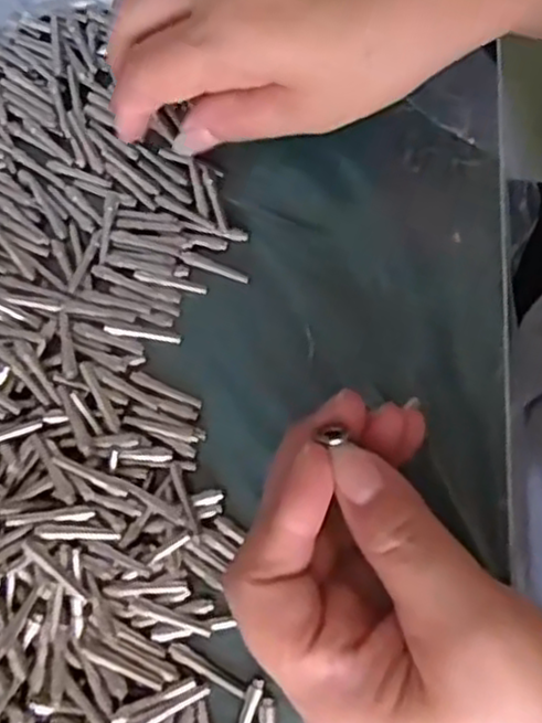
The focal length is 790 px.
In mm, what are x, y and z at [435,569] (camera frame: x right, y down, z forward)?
(45, 54, 231)

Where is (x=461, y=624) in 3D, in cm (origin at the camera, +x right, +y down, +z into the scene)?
(5.1, 6.7, 22.6)

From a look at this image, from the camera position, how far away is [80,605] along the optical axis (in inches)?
11.58

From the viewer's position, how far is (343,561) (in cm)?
26.0

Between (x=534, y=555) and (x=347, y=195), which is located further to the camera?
(x=534, y=555)

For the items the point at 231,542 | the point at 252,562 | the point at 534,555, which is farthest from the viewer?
the point at 534,555

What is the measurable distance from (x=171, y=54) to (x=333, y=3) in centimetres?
5.6

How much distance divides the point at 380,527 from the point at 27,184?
0.198m

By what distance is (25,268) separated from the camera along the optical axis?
1.043 feet

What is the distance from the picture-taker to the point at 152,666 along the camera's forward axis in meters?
0.298

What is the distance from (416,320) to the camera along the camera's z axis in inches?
11.92

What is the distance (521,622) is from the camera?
231 mm

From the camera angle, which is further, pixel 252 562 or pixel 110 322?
pixel 110 322

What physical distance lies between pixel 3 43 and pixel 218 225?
0.130 meters

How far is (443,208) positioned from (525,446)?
162mm

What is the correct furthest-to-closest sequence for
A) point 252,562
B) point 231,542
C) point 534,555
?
point 534,555, point 231,542, point 252,562

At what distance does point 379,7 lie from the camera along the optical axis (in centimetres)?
23.7

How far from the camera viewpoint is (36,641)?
0.297m

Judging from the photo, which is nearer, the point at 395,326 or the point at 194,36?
the point at 194,36

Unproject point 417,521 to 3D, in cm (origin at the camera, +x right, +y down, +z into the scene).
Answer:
(4.2, 4.4, 23.9)

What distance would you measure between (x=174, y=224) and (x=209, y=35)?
93mm

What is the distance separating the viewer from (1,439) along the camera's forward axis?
299 millimetres

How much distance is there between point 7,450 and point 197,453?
68 millimetres
